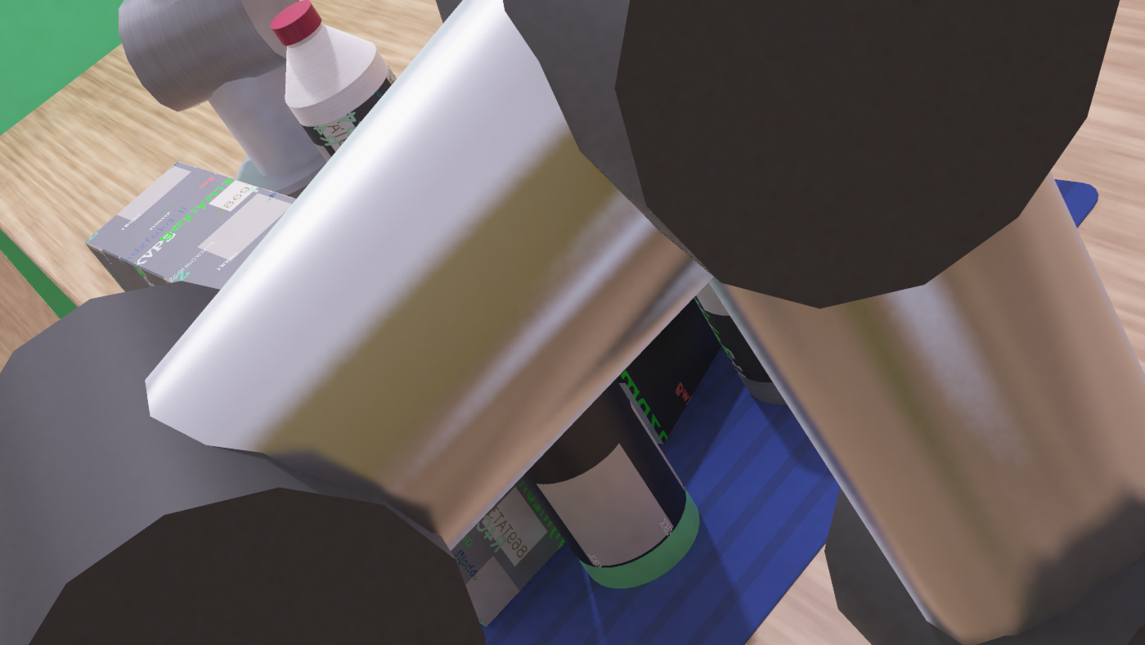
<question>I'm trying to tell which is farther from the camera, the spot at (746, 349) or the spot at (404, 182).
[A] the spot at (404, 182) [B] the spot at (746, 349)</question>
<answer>[B]</answer>
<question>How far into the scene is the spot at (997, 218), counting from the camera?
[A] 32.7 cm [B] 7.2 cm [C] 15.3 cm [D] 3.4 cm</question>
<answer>[A]</answer>
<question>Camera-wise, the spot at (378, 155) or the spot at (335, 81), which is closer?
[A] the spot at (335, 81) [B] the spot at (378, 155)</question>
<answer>[B]</answer>
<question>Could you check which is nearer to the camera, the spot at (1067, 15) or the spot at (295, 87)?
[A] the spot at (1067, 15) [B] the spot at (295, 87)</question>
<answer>[A]</answer>
